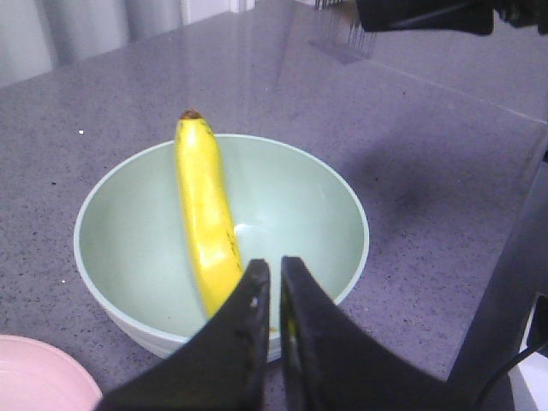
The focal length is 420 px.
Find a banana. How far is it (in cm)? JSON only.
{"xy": [214, 252], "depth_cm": 32.6}
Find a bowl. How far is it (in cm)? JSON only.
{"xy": [294, 207], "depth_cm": 37.8}
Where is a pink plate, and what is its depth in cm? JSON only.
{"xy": [40, 377], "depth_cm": 27.8}
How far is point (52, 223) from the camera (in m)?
0.391
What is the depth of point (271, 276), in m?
0.099
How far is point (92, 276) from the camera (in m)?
0.255
